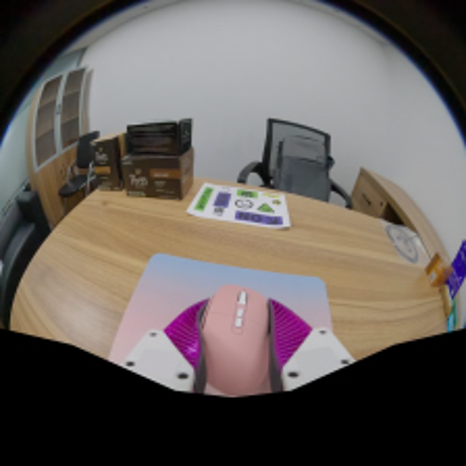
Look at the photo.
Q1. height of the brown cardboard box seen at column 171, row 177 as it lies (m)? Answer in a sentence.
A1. Its top is 0.090 m up.

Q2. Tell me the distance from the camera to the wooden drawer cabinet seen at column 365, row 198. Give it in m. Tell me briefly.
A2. 0.942 m.

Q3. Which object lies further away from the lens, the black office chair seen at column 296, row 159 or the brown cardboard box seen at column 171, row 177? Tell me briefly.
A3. Probably the black office chair.

